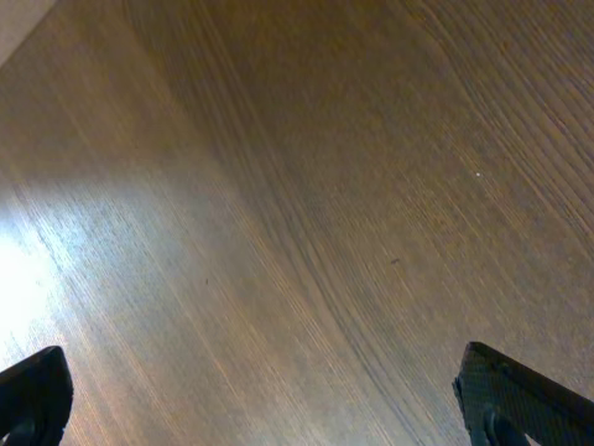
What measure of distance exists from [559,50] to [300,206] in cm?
19.8

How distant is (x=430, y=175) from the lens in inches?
11.41

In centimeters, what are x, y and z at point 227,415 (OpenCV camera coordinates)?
(-6.0, 16.5, 33.9)

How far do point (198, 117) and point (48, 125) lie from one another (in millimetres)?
163

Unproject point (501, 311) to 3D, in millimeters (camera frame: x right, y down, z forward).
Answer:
(139, 60, 282)

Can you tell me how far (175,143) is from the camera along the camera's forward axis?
13.31 inches

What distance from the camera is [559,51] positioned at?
26.7 cm

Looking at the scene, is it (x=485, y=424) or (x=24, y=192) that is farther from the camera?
(x=24, y=192)

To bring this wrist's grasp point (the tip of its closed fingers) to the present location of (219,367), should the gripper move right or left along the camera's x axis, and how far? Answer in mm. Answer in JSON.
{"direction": "left", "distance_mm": 59}

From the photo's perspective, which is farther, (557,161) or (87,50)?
(87,50)

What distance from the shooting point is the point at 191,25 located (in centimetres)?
32.9

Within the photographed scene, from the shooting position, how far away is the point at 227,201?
1.079 ft

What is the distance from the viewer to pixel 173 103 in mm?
337

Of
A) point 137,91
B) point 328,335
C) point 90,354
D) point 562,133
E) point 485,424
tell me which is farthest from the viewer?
point 90,354

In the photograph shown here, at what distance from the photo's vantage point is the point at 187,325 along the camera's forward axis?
34.4 centimetres

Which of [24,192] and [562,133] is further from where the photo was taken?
[24,192]

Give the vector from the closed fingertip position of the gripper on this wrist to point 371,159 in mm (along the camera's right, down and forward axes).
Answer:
(62, -81, 204)

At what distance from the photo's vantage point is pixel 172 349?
349 mm

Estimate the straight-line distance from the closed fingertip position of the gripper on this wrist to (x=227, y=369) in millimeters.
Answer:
264

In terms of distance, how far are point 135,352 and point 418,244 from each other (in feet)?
0.87

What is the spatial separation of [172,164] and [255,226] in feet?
0.30

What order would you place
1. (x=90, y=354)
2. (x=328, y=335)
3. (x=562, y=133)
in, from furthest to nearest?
1. (x=90, y=354)
2. (x=328, y=335)
3. (x=562, y=133)

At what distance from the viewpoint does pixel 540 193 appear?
10.78 inches

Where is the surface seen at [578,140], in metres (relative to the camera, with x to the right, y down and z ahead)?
(0.179, -0.052, 0.267)

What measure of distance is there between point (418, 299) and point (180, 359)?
0.21 meters

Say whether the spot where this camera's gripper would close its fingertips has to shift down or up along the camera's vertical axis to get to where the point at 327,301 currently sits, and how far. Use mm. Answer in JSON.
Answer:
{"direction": "down", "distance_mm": 27}

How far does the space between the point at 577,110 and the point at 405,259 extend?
14.3cm
